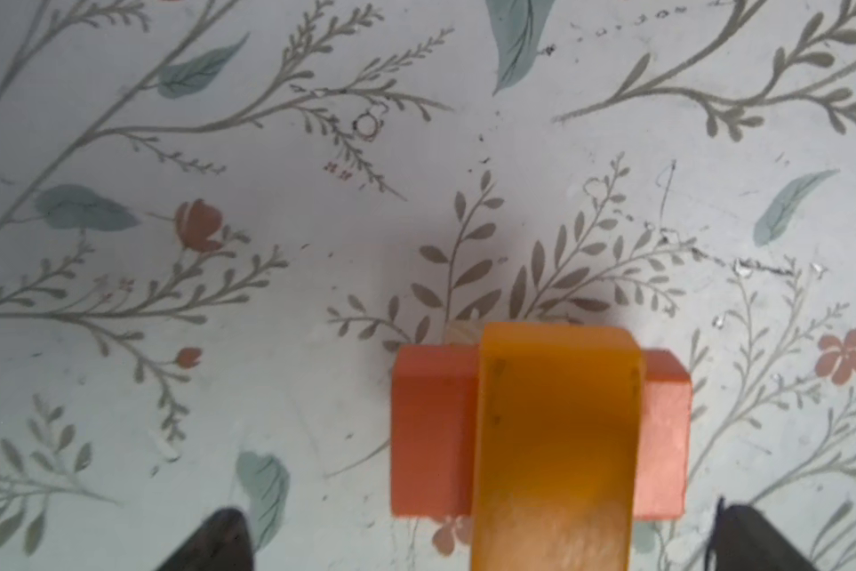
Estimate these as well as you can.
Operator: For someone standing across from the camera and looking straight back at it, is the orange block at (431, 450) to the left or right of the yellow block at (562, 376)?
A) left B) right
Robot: B
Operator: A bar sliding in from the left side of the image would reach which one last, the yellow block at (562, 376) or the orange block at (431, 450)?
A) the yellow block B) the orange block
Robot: A
